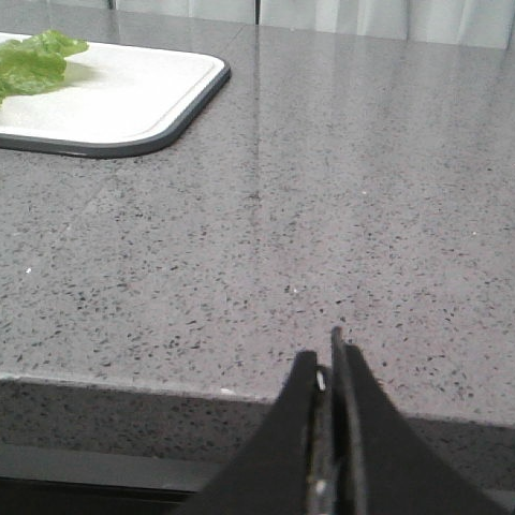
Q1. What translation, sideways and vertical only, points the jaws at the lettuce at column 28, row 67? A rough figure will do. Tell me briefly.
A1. About 22cm to the left and 6cm up.

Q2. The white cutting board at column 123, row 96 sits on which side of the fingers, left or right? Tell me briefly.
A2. Left, that's it.

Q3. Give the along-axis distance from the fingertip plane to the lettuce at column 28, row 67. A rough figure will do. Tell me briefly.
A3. Still 32cm.

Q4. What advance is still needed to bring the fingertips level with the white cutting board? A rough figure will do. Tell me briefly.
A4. 32cm in the pointing direction.

